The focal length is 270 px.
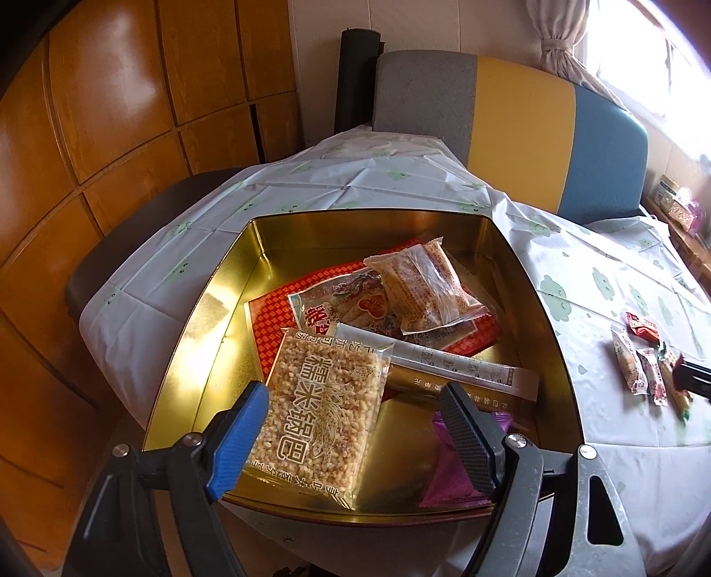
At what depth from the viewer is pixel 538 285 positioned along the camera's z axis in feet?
0.850

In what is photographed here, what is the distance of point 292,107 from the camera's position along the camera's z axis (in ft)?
3.501

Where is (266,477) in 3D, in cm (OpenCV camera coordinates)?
(-5.5, 10.5, 14.3)

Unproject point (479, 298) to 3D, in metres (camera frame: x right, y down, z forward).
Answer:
(0.110, -0.011, 0.221)

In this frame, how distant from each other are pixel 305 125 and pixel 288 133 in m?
0.154

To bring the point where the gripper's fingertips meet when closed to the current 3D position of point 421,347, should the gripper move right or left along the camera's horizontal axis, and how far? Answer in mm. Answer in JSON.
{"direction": "right", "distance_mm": 49}

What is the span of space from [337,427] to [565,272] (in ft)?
1.091

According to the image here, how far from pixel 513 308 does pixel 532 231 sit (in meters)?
0.193

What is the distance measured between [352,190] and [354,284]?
0.801 ft

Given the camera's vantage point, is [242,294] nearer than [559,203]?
Yes

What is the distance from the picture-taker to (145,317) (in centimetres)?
26.7

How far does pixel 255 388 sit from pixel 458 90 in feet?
3.402

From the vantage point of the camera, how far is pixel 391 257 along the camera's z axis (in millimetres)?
224

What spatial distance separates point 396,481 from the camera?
0.503 ft

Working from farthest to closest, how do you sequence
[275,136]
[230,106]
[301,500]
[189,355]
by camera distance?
[275,136]
[230,106]
[189,355]
[301,500]

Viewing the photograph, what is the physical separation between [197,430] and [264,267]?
7.70 inches

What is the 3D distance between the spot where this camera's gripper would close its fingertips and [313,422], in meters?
0.048

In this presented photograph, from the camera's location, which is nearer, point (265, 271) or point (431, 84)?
point (265, 271)

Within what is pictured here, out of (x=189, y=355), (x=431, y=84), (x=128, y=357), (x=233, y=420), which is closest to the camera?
(x=233, y=420)

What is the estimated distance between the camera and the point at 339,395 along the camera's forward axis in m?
0.162

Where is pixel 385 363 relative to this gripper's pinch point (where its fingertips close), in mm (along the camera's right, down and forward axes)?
(21, 0, 45)

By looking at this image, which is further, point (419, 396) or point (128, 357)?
point (128, 357)

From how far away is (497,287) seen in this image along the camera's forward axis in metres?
0.253

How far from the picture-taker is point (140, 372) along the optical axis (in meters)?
0.217

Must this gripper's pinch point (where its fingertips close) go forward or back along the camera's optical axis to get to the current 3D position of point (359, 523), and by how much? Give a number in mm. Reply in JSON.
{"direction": "back", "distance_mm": 34}

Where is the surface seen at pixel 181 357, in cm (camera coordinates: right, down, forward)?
(-13.0, 3.5, 17.4)

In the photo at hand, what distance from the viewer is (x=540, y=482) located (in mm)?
48
